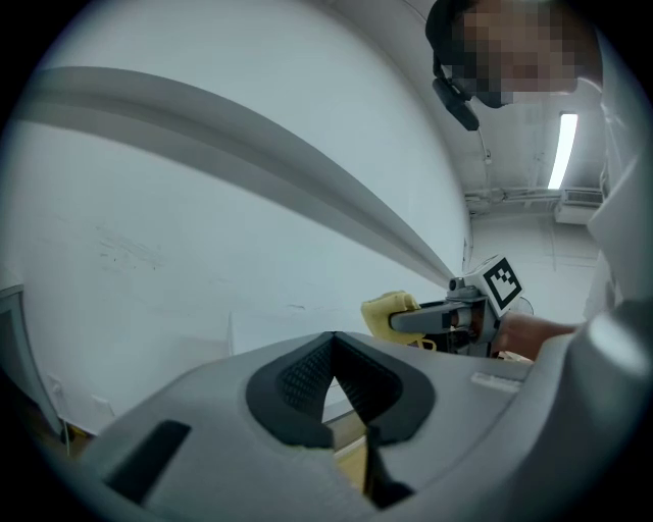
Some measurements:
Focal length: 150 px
How far does the cloth at column 386, row 310 lie from the point of view of this shot?
0.196 m, roughly.
Quick one: depth of the point at column 465, row 254?
Looks like 2.231 m.
Guess how far the point at column 212, row 255 is from the lens.
I'd say 0.406 m.
how far away is the point at column 291, row 301 from the camera in this shot
0.570 m from the camera.
What's the distance from my viewpoint to the point at column 456, row 293?
Close to 0.188 m.
what is distance of the point at column 279, row 278 to the camera
Looks like 0.538 m.
Based on this photo, what's the distance between the point at column 212, row 255 and the cloth at column 386, row 310?
About 0.488 m.
Could you estimate how far the point at column 211, row 324 is from the camera?
It's 0.406 m away.
